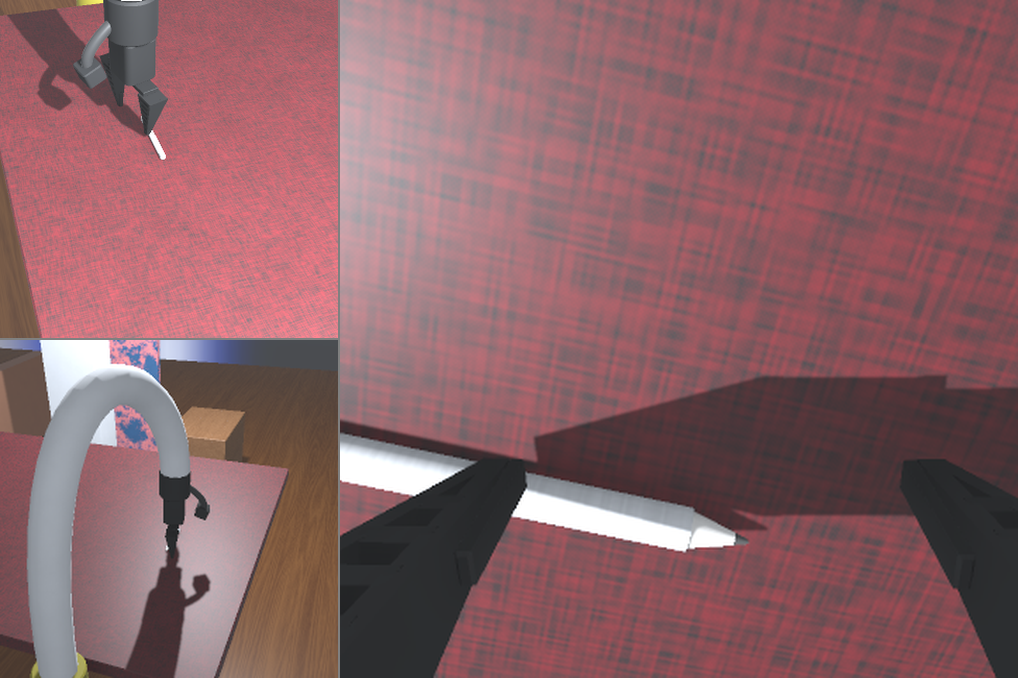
(1) What's the as-the-crow-flies distance from the pen at pixel (434, 467) to pixel (434, 152) (centimeters)? Round it. Tell me briefly.
Solution: 5 centimeters
(2) how far away is pixel (795, 620) from pixel (840, 346)
Use centimeters. Round it. Answer in a sentence.
Solution: I get 6 centimeters.
(3) What's the range from the camera to pixel (815, 545) (centimeters)? Round it. Tell me briefly.
Solution: 12 centimeters, roughly.
(4) So is the pen at pixel (434, 467) further from the camera than 4 centimeters, would you say? Yes or no?
Solution: Yes.
(5) What distance is pixel (434, 152) from the camera at (centimeters)? Round it. Tell me briefly.
Solution: Approximately 9 centimeters.
(6) 20 centimeters: is pixel (795, 620) farther than that from the camera? Yes or no?
Solution: No.
(7) Estimate the camera's range to pixel (549, 357). Use centimeters. Round it. Tell me briefly.
Solution: Depth: 10 centimeters.
